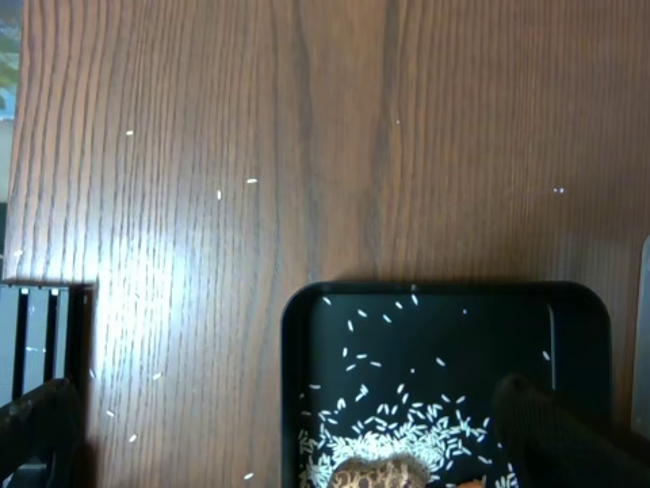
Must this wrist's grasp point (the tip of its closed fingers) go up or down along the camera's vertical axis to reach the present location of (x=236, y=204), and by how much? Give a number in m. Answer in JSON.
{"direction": "up", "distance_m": 0.061}

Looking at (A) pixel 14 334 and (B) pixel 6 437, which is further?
(A) pixel 14 334

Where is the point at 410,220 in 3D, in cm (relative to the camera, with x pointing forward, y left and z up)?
(30.0, -5.6, 1.6)

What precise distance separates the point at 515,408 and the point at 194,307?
23.6 cm

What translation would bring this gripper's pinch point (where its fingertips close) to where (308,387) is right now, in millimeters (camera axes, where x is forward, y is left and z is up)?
(193, 3, -60)

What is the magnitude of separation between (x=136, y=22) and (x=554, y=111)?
0.293 m

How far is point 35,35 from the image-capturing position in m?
0.292

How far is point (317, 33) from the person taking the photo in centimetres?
30.2

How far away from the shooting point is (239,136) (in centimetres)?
29.6

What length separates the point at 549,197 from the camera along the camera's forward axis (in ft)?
1.001

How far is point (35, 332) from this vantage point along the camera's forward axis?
26.6 centimetres

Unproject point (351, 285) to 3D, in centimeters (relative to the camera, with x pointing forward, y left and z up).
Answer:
(27.3, -1.5, -2.5)

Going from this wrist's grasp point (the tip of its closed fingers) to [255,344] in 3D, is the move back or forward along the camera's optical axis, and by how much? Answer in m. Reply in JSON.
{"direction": "forward", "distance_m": 0.196}

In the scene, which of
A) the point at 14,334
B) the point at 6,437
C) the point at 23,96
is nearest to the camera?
the point at 6,437

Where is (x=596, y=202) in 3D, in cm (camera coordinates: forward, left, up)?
(30.7, -17.9, 2.7)

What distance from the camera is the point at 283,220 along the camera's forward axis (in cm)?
29.5

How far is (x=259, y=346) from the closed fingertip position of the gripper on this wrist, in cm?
20.3

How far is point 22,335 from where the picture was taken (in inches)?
10.48

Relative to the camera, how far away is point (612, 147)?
30.9cm

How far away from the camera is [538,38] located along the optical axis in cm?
30.9

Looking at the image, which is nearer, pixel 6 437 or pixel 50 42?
pixel 6 437

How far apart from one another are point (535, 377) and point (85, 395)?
29.9cm

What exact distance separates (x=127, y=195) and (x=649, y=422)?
370 mm

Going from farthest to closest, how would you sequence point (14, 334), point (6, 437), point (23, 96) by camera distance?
point (23, 96) > point (14, 334) > point (6, 437)

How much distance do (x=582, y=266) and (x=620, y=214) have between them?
0.043 m

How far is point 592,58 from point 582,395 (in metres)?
0.220

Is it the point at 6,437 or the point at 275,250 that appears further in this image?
the point at 275,250
